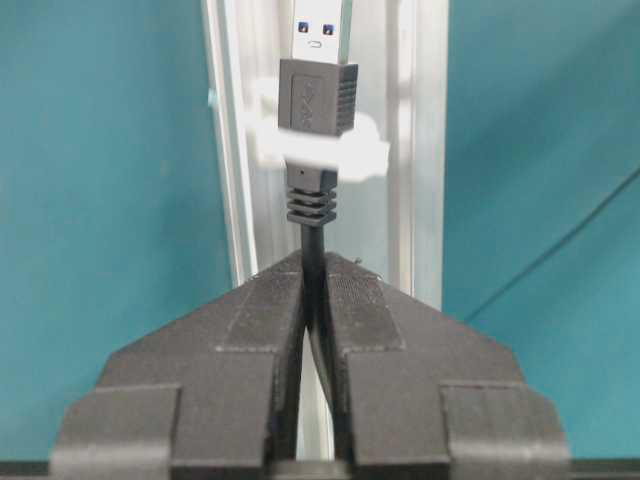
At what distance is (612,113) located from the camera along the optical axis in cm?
23.8

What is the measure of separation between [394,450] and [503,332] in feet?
0.626

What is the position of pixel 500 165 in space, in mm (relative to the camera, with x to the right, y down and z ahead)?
(65, -30, 229)

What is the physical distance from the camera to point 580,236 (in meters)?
0.254

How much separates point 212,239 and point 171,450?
123 millimetres

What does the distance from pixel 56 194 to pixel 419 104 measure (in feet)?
0.337

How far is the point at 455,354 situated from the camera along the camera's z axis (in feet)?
0.305

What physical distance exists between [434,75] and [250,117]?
0.180 ft

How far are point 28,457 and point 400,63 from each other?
0.164 m

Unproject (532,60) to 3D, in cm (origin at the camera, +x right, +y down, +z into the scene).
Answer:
(7.3, -6.4, 21.9)

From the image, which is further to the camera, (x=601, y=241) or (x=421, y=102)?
(x=601, y=241)

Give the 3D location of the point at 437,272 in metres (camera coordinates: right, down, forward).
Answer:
(0.038, 0.007, 0.204)

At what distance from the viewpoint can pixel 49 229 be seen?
18.1 centimetres

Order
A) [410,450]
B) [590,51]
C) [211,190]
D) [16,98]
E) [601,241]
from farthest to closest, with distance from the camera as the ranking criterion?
1. [601,241]
2. [590,51]
3. [211,190]
4. [16,98]
5. [410,450]

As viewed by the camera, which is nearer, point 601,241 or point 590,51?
point 590,51

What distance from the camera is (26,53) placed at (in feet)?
0.538

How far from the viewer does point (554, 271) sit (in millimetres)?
256

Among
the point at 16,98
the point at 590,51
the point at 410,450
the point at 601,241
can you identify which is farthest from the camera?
the point at 601,241

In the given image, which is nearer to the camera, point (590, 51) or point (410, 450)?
point (410, 450)

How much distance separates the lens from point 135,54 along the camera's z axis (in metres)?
0.172

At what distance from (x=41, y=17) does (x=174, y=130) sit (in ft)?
0.141

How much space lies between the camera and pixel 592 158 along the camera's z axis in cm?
24.2

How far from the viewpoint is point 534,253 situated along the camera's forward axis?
249 millimetres
